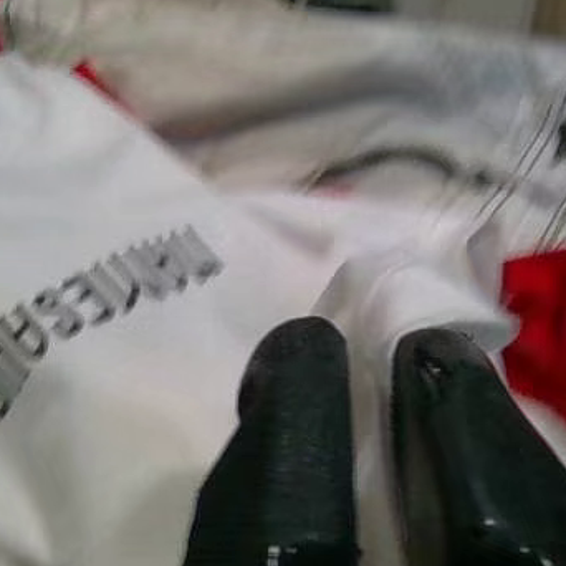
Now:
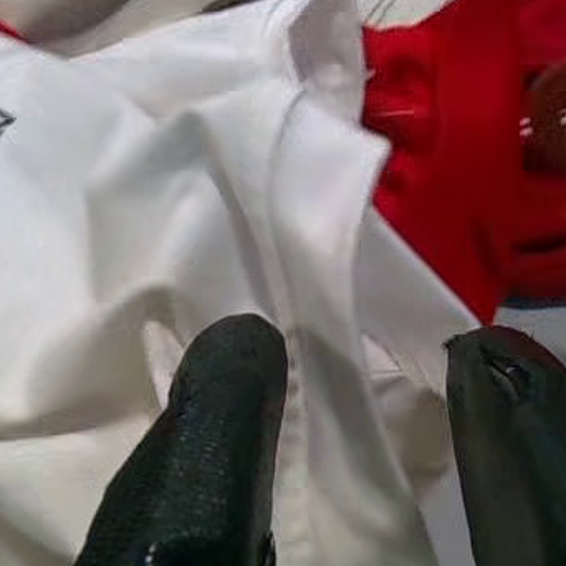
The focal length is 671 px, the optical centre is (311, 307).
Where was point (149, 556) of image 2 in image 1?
on the gripper
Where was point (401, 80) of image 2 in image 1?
[523, 316]
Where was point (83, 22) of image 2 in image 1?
[200, 138]
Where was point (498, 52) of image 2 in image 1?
out of view
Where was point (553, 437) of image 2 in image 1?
on the gripper
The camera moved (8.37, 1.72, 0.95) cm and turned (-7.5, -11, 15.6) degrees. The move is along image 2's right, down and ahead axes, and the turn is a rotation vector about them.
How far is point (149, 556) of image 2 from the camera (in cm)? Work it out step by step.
Match in image 1: it moves with the camera, so can't triangulate
Estimated depth ≈ 5.8 cm
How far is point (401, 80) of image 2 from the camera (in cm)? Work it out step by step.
Match in image 1: (523, 316)
Lens distortion: small
With the camera's turn undone = (523, 316) rotated by (7.5, 11, -15.6) degrees = (660, 144)
Parallax in x = 660 - 401 = 259 px
Pixels from centre = 660 - 311 = 349 px
Depth = (focal length * move right - pixels from centre * move ahead) / parallax = (671 * 8.37 - 349 * 0.95) / 259 = (5616.27 - 331.55) / 259 = 5284.72 / 259 = 20.4 cm
